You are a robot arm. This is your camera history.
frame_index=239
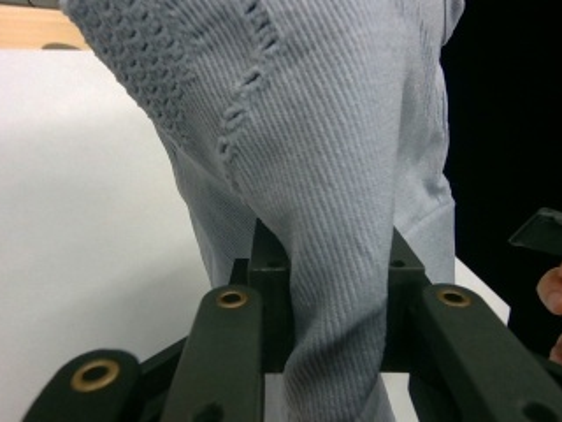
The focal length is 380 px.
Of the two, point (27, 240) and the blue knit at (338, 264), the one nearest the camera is the blue knit at (338, 264).
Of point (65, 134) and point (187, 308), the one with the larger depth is point (65, 134).
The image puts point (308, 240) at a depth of 7 cm.
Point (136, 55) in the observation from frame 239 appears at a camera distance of 8 cm.
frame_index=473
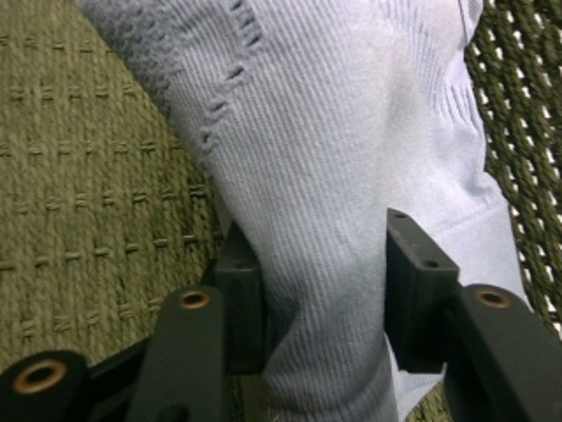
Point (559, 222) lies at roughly 17 cm from the camera.
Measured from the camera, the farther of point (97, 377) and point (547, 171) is point (547, 171).
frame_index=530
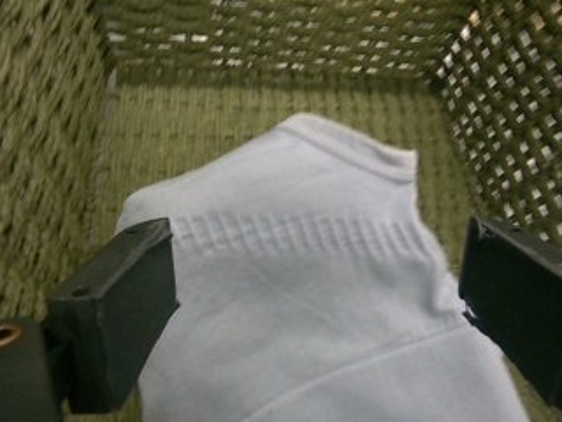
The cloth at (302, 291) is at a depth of 16 cm.
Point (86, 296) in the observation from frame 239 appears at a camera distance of 23 cm.
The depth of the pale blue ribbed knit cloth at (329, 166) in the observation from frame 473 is 7 cm.
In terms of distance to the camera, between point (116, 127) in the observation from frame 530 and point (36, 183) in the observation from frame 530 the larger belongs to point (116, 127) in the observation from frame 530.
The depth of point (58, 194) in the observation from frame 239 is 26 cm.
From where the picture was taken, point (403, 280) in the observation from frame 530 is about 16 cm away.
